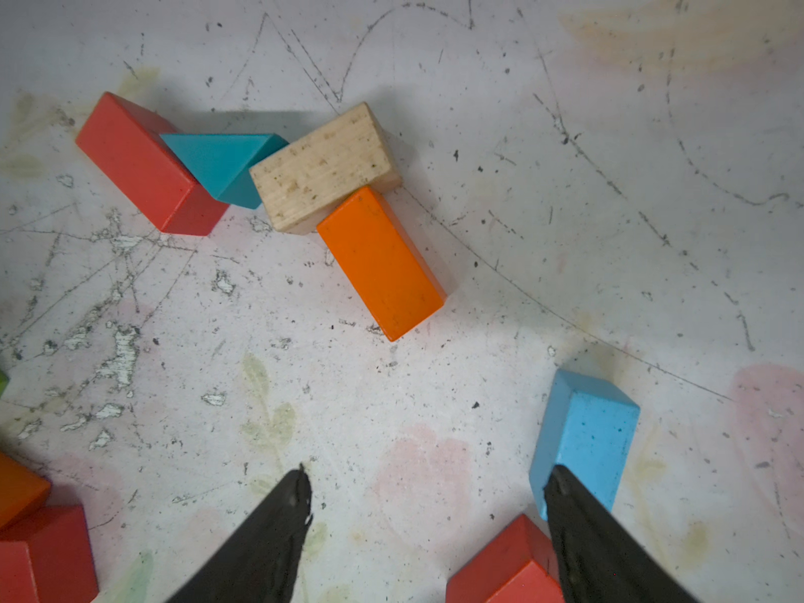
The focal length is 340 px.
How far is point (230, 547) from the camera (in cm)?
6.7
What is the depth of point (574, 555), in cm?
8.2
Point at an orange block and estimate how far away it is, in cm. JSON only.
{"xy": [376, 254], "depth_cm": 14.7}
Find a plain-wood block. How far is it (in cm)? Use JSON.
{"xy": [339, 160], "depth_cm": 14.6}
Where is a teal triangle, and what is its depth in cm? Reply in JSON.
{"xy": [218, 158], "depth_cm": 15.2}
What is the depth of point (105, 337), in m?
0.20
